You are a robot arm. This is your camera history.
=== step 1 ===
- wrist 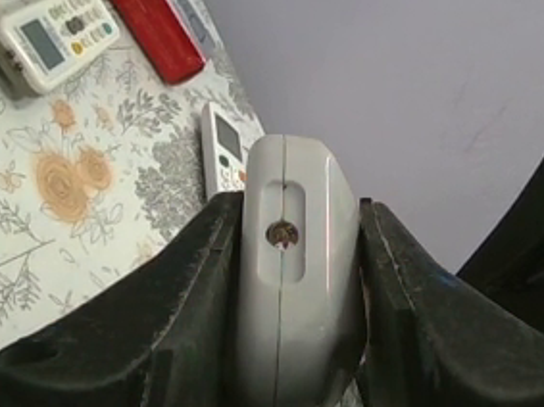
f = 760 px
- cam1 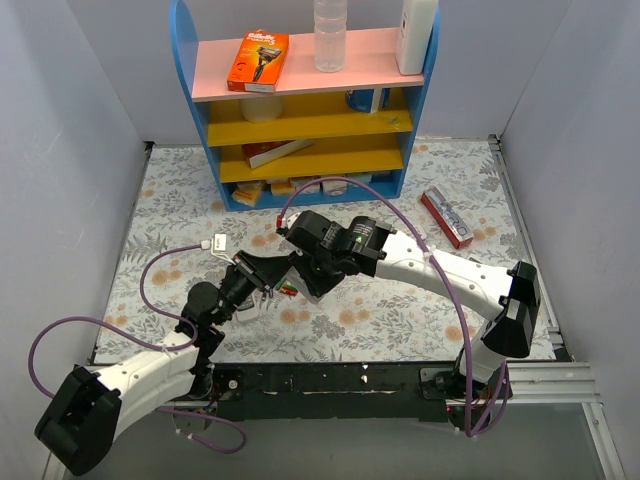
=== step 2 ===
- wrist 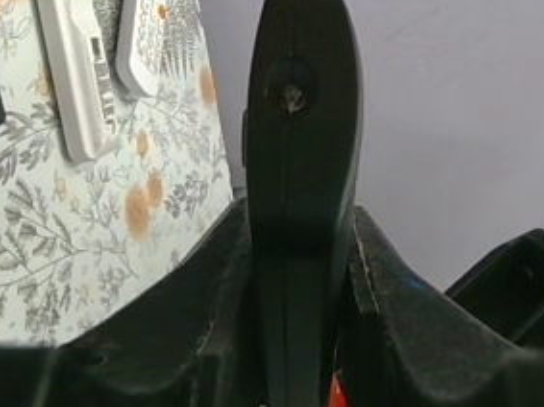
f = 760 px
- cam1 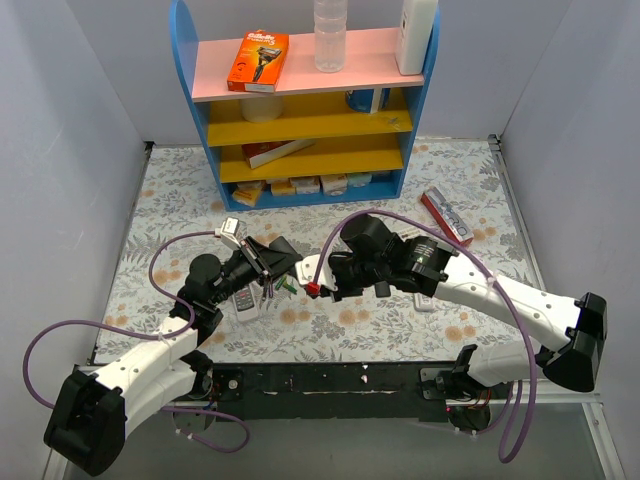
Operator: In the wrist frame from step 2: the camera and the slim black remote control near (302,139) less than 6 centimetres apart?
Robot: No.
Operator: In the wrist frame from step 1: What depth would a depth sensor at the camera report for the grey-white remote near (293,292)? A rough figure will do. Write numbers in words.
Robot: Twelve centimetres.
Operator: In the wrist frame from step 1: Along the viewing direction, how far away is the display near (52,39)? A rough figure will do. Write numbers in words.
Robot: Forty-five centimetres.
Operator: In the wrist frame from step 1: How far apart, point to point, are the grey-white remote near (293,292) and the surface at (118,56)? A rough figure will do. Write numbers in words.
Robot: Forty-eight centimetres.
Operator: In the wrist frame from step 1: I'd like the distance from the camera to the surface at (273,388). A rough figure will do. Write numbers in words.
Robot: Twelve centimetres.
